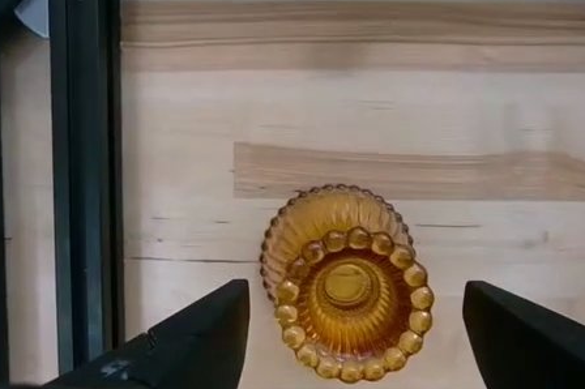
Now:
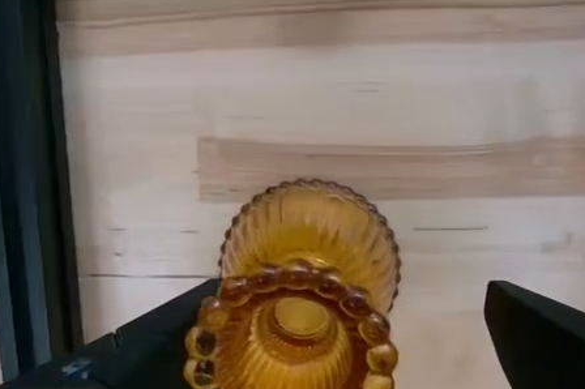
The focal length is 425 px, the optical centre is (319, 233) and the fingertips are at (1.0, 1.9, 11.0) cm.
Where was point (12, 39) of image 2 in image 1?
[88, 55]
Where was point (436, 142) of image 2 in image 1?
[435, 153]
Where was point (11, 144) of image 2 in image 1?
[80, 142]
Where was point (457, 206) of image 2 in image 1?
[451, 207]
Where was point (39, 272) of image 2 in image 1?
[97, 251]
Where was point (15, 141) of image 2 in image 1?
[84, 140]
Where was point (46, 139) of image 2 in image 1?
[108, 139]
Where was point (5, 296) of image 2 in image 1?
[66, 276]
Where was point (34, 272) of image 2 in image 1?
[93, 256]
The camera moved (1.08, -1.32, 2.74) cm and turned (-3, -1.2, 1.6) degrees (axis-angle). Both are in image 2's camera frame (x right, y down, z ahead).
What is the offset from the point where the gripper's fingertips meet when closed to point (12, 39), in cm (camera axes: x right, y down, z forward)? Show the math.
Match in image 1: (88, 55)
Lens distortion: small
Without the rotation = (88, 55) rotated by (3, 1.2, -1.6) degrees = (89, 37)
Shift in x = 89 - 12 = 77 px
Pixels from centre = 89 - 319 = -230 px
Depth = (focal length * move right - pixels from centre * move ahead) / shift = (425 * 1.08 - (-230) * 2.74) / 77 = (459 - (-630.2)) / 77 = 1089.2 / 77 = 14.1 cm
Right of the camera ≈ -10.3 cm
Down from the camera ≈ -6.6 cm
From the fingertips = (right, down, depth) - fingertips = (-10.3, -6.6, 14.1) - (1.0, 1.9, 11.0) = (-11.3, -8.5, 3.1) cm
Between the fingers? no
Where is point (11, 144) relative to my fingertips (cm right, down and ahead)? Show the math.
Match in image 1: (80, 142)
Lens distortion: small
Without the rotation = (80, 142) rotated by (3, 1.2, -1.6) degrees = (86, 126)
Shift in x = 86 - 11 = 75 px
Pixels from centre = 86 - 319 = -233 px
Depth = (focal length * move right - pixels from centre * move ahead) / shift = (425 * 1.08 - (-233) * 2.74) / 75 = (459 - (-638.42)) / 75 = 1097.42 / 75 = 14.6 cm
Right of the camera ≈ -10.7 cm
Down from the camera ≈ -3.2 cm
From the fingertips = (right, down, depth) - fingertips = (-10.7, -3.2, 14.6) - (1.0, 1.9, 11.0) = (-11.7, -5.1, 3.6) cm
Between the fingers? no
